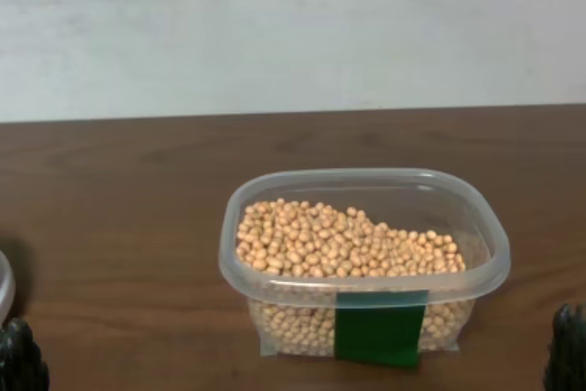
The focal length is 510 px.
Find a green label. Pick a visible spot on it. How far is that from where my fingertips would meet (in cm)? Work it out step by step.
Where the fingertips would meet: pixel (284, 378), depth ~ 9.5 cm
Green label: pixel (377, 332), depth ~ 26.9 cm
Ahead = object depth - fingertip depth = 26.9 - 9.5 = 17.4 cm
Right of the fingertips ~ 4.9 cm
Down from the fingertips ~ 4.0 cm
Distance = sqrt(ahead**2 + right**2 + down**2) = sqrt(17.4**2 + 4.9**2 + 4.0**2) = 18.5 cm
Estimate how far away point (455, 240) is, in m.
0.316
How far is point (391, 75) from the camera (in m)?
0.584
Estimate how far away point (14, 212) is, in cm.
45.1
